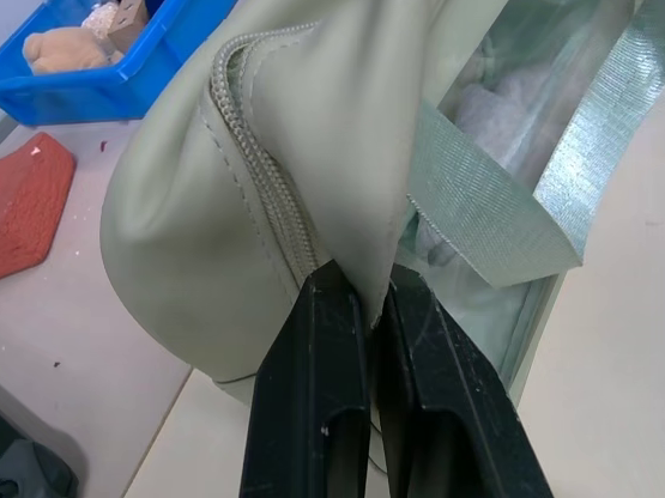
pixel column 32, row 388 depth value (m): 0.302
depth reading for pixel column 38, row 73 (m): 0.437
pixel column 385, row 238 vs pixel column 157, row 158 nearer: pixel column 385, row 238
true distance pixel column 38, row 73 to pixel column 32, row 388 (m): 0.303
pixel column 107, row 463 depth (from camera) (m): 0.249
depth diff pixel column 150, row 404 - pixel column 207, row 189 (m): 0.166
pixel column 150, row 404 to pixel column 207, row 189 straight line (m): 0.207
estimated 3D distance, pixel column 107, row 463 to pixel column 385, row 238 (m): 0.248
